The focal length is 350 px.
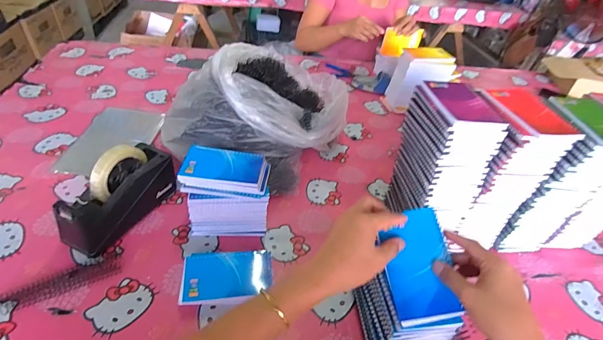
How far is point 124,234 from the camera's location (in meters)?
0.62

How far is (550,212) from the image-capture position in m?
0.62

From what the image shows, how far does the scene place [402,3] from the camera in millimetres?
1435

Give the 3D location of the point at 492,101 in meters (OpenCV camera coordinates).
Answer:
(0.300, -0.107, 0.551)

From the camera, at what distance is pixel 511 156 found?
1.718 feet

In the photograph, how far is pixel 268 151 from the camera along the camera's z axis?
2.391ft

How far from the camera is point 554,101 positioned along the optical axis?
0.58 m

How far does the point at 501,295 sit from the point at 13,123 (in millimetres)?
1051

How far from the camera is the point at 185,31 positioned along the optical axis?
8.574 feet

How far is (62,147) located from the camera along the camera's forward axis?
0.80 m

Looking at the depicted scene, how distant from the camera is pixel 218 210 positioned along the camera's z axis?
1.983ft

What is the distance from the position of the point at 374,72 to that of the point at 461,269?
99.2cm

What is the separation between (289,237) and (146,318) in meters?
0.27

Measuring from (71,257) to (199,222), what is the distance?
21.1 cm

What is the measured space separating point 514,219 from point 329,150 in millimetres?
423

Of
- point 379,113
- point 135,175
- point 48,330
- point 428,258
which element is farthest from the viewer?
point 379,113

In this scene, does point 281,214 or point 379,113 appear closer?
point 281,214

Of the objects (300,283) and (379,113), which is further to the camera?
(379,113)

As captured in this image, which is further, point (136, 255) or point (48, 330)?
point (136, 255)

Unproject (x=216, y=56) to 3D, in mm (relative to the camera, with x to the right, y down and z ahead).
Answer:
(-172, -230, 711)

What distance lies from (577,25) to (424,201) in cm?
224.9

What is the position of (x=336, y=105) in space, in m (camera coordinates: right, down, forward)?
(0.080, -0.147, 0.801)

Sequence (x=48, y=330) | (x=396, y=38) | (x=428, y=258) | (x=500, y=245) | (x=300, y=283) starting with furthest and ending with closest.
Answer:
(x=396, y=38) → (x=500, y=245) → (x=48, y=330) → (x=428, y=258) → (x=300, y=283)
